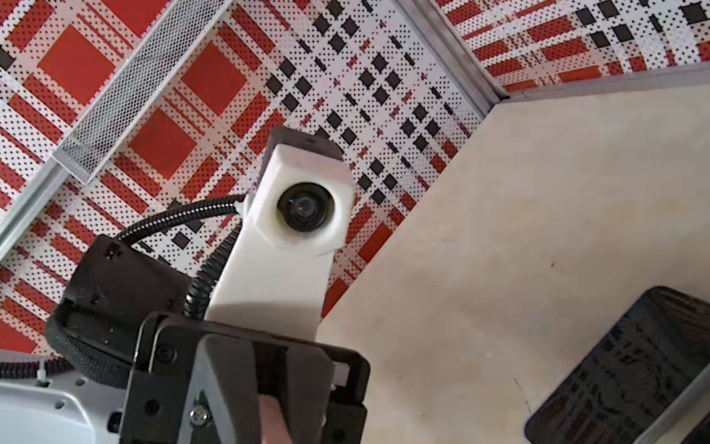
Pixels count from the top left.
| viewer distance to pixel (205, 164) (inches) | 28.3 |
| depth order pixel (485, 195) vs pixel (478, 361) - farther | pixel (485, 195) |
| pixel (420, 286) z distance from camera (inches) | 24.5 |
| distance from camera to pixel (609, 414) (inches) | 13.4 |
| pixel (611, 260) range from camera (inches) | 17.5 |
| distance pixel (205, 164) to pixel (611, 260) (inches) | 21.0 |
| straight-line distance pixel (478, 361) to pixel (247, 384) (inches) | 14.0 |
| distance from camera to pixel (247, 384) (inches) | 6.2 |
